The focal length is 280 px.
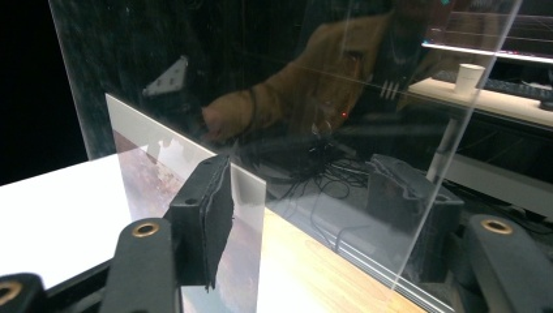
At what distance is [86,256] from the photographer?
359mm

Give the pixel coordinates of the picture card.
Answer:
(154,180)

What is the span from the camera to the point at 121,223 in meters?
0.413

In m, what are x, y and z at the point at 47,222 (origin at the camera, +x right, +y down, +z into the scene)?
(-0.326, 0.095, 0.402)

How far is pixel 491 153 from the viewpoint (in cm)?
135.1

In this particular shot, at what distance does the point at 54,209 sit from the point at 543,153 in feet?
5.658

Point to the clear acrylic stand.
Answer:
(365, 131)

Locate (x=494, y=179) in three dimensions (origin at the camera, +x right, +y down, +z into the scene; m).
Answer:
(1.000, 0.106, 1.285)

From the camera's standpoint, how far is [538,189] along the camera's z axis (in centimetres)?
120.1

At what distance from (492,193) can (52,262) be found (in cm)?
160.8

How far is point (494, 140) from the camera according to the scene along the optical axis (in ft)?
4.464

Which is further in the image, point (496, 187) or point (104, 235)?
point (496, 187)

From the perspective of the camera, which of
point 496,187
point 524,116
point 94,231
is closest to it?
point 94,231

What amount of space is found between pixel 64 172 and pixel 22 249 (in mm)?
185

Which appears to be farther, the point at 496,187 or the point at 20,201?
the point at 496,187

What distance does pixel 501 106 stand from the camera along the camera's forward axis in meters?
0.889

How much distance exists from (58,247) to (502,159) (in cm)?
165.1

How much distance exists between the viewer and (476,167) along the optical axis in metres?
1.314

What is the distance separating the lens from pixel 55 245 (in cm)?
36.8
